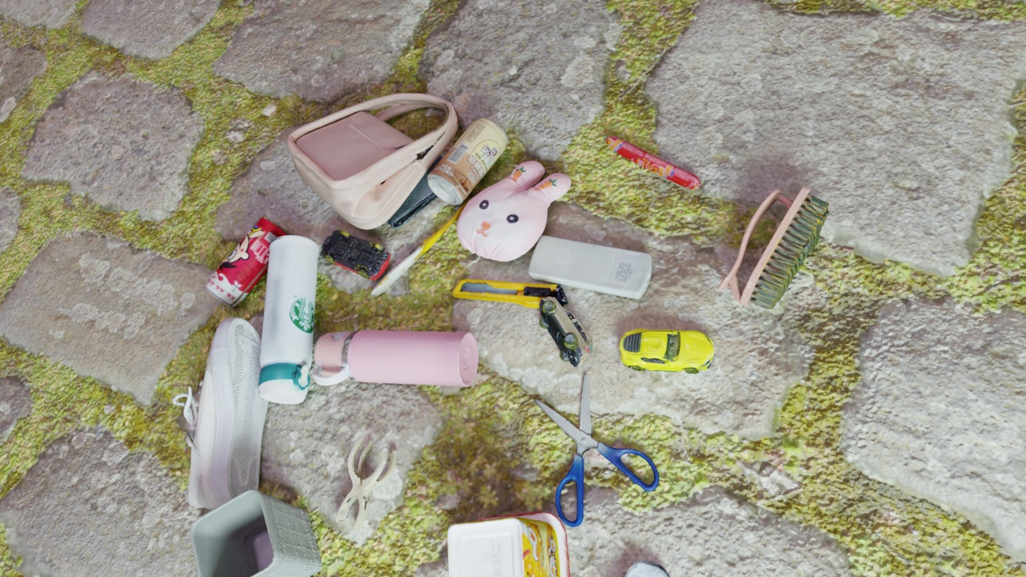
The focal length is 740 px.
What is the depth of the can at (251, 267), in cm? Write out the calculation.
Opposite edges: (278, 226), (218, 298)
Actual size across the line of sight ≈ 13.4 cm
Size in the image = sqrt((278 - 218)^2 + (298 - 226)^2) = 94 px
Depth = focal length * actual size / size in the image = 740 * 13.4 / 94 = 105.5 cm
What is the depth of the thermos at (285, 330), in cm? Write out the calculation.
Opposite edges: (295, 235), (281, 403)
Actual size across the line of sight ≈ 22.3 cm
Size in the image = sqrt((295 - 281)^2 + (403 - 235)^2) = 169 px
Depth = focal length * actual size / size in the image = 740 * 22.3 / 169 = 97.6 cm
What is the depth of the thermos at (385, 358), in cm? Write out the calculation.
Opposite edges: (313, 357), (478, 358)
Actual size across the line of sight ≈ 20.1 cm
Size in the image = sqrt((478 - 313)^2 + (358 - 357)^2) = 165 px
Depth = focal length * actual size / size in the image = 740 * 20.1 / 165 = 90.1 cm
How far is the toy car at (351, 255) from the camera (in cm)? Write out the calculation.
Opposite edges: (325, 239), (387, 267)
Actual size across the line of sight ≈ 9.4 cm
Size in the image = sqrt((387 - 325)^2 + (267 - 239)^2) = 68 px
Depth = focal length * actual size / size in the image = 740 * 9.4 / 68 = 102.3 cm
